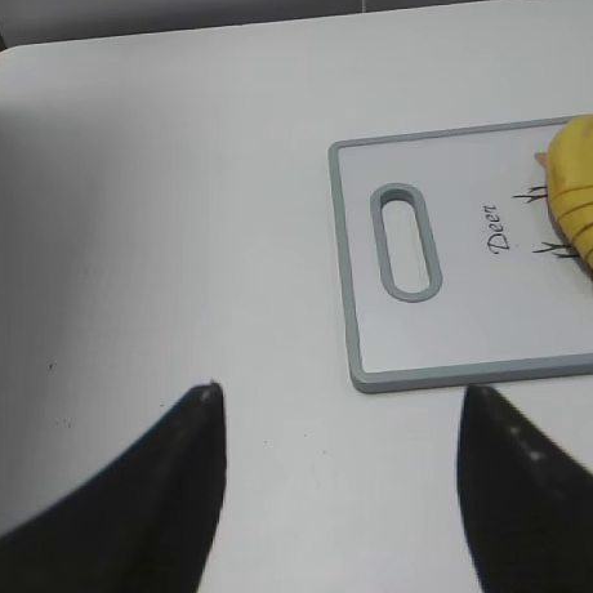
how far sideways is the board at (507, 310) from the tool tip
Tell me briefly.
Best guess: 0.110 meters to the right.
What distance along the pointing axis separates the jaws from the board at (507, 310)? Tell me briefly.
Roughly 0.267 meters ahead of the tips.
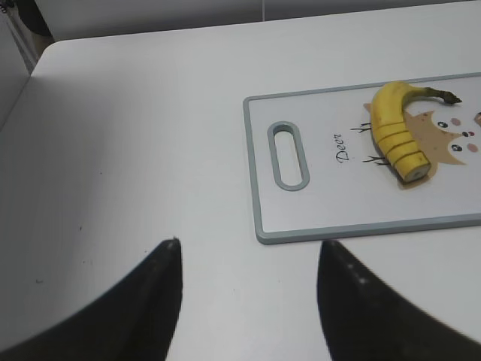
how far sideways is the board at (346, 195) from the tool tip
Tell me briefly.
Best guess: 0.110 meters to the right.
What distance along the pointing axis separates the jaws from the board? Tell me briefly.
Roughly 0.267 meters ahead of the tips.
